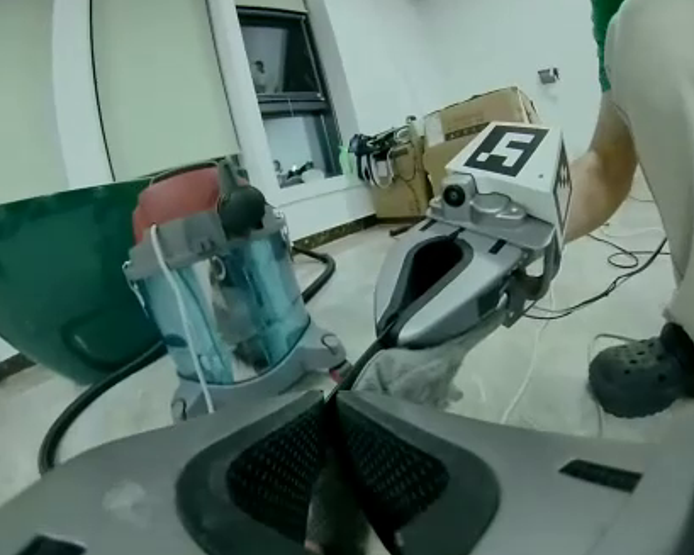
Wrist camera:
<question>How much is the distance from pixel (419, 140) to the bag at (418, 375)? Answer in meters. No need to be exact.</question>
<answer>approx. 1.57 m</answer>
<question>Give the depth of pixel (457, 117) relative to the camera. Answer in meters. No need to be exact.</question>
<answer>approx. 1.14 m</answer>
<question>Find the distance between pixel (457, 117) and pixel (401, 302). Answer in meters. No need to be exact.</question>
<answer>approx. 1.39 m</answer>
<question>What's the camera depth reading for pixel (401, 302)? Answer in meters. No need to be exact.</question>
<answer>approx. 0.17 m</answer>
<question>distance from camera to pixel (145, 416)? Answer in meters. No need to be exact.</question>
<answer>approx. 0.45 m</answer>
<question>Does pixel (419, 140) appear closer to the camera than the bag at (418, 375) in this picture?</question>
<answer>no</answer>
